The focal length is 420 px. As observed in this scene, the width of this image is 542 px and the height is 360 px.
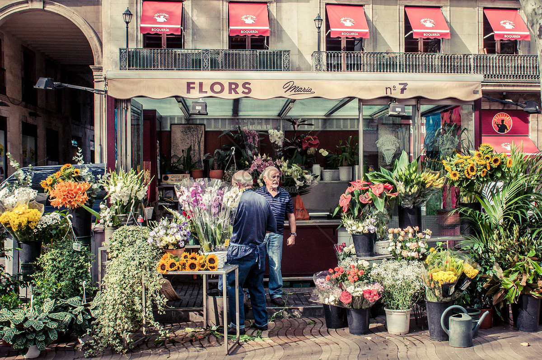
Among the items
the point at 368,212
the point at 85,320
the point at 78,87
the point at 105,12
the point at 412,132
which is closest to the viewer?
the point at 85,320

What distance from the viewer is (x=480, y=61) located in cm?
1709

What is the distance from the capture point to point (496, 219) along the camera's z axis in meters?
4.98

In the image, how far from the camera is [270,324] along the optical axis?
194 inches

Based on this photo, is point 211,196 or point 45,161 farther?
point 45,161

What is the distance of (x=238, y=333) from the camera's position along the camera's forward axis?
4.28 meters

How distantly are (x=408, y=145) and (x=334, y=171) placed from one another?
152 cm

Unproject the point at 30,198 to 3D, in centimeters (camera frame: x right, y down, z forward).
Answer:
(-264, 20, 464)

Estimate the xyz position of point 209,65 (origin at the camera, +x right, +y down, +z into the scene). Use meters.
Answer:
(-2.36, -4.42, 16.27)

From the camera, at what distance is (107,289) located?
3.98 m

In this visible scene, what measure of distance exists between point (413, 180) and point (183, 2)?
14280mm

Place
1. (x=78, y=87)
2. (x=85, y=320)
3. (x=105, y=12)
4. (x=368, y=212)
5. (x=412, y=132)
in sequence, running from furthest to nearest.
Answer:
(x=105, y=12) → (x=78, y=87) → (x=412, y=132) → (x=368, y=212) → (x=85, y=320)

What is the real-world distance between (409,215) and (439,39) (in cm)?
1489

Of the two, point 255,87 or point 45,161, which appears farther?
point 45,161

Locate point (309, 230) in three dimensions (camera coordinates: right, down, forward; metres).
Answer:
(0.60, 0.78, 6.60)

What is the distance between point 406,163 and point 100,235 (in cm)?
408

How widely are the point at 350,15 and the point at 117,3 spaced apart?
9.05 metres

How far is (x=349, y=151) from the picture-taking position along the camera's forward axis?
7562mm

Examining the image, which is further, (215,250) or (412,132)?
(412,132)

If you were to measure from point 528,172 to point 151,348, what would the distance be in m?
4.81

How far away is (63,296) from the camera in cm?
431

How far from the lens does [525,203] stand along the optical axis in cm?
495

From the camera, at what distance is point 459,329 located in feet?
13.5
